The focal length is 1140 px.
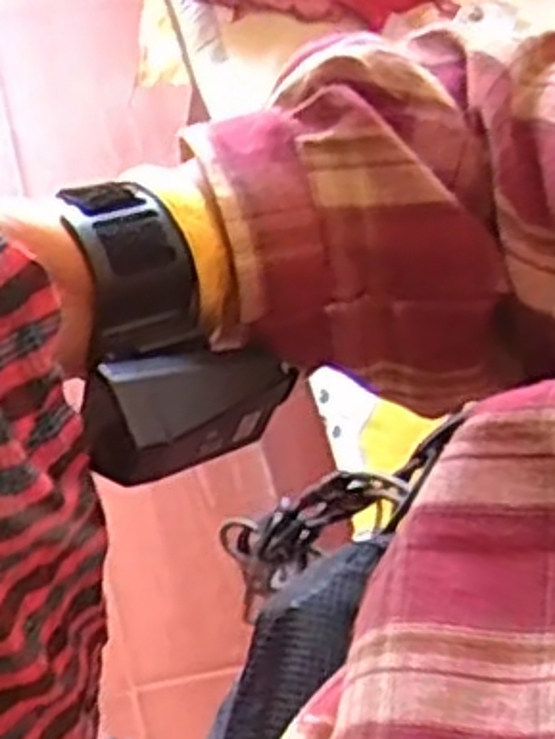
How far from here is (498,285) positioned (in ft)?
1.231

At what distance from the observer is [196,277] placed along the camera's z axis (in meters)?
0.358

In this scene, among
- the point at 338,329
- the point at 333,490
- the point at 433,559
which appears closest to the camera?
the point at 433,559

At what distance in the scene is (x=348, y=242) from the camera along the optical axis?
37.1cm

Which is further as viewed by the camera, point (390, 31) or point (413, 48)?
point (390, 31)

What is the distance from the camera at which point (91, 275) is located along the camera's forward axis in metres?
0.340

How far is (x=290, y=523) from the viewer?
67.5 centimetres

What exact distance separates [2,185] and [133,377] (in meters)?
1.598

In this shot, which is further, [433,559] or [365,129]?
[365,129]

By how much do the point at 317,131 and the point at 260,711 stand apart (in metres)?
0.228

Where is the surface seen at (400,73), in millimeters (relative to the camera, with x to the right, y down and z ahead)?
(40, -97, 381)

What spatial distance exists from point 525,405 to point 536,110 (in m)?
0.121

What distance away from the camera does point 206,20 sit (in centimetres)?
137.8

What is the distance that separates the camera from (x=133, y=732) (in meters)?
1.408

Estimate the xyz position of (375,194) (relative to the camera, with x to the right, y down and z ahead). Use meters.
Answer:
(0.031, -0.056, 0.369)

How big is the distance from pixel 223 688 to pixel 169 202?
117.7cm

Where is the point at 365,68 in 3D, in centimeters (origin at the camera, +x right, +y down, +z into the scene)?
(2.8, -9.9, 38.0)

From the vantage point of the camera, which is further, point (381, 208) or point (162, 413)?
point (381, 208)

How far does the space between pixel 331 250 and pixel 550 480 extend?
0.353 feet

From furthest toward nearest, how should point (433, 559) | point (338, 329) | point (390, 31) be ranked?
1. point (390, 31)
2. point (338, 329)
3. point (433, 559)

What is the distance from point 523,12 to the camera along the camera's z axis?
1.457m

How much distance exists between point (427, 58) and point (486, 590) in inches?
7.70

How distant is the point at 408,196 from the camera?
0.369m
